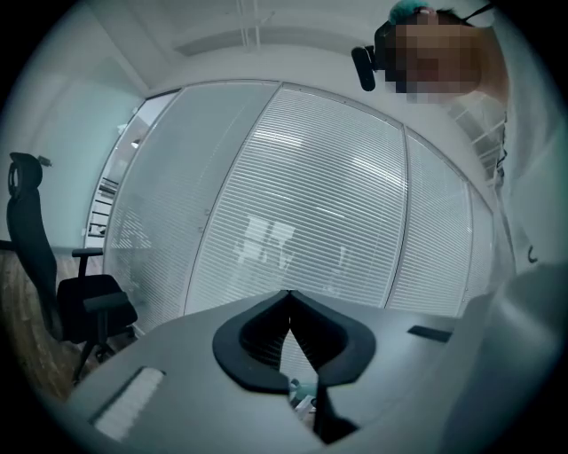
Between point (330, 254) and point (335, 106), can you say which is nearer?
point (330, 254)

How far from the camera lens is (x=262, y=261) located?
65.5cm

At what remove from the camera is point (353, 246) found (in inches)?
25.90

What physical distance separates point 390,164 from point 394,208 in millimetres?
316

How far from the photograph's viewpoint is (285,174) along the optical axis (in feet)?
2.331

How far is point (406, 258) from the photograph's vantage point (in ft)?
2.082

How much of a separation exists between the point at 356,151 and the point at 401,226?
552 millimetres

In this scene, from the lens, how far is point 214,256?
0.660 meters

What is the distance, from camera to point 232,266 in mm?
653

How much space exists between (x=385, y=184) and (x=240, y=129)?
1.002 metres

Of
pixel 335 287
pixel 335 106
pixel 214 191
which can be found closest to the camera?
pixel 335 287

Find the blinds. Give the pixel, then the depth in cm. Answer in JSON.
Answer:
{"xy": [311, 205], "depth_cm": 68.7}

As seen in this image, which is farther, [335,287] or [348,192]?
[348,192]

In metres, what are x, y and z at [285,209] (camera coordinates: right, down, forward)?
(0.003, -0.085, 0.686)

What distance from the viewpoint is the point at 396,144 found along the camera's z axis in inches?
29.20

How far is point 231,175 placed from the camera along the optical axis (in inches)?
28.04

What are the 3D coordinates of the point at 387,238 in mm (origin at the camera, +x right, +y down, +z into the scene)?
(592, 70, 661)

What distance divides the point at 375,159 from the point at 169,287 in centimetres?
152.9
